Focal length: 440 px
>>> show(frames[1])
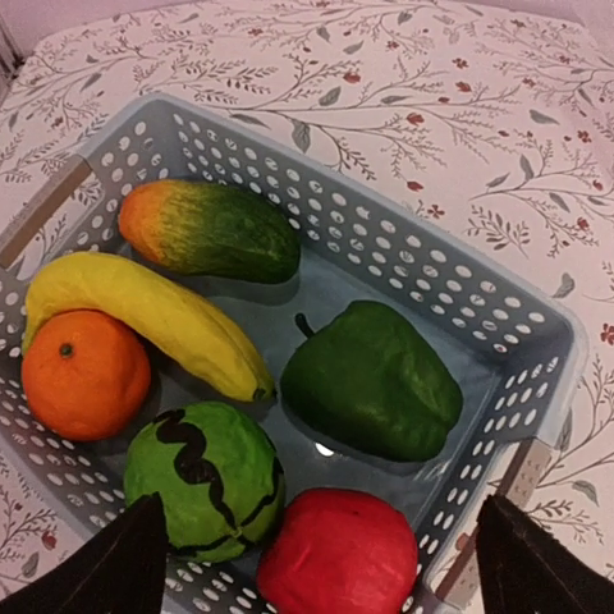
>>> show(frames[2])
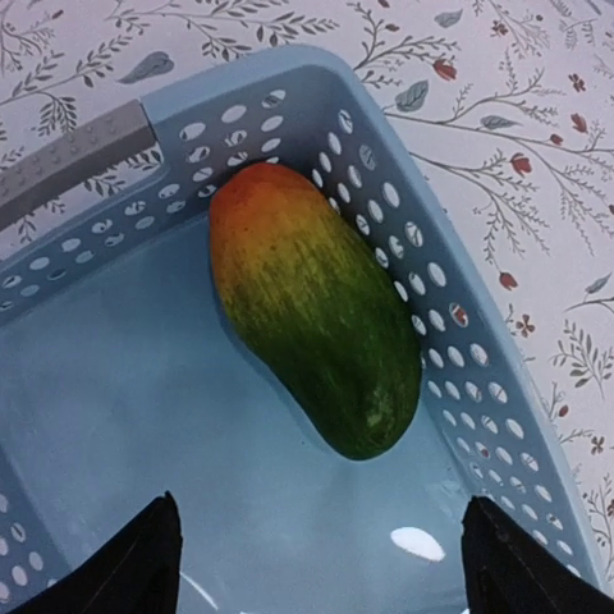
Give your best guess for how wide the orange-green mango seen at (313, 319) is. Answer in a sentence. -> I'd say 53 mm.
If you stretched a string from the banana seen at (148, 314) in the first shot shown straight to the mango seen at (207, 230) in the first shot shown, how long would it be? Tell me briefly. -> Best guess: 61 mm.
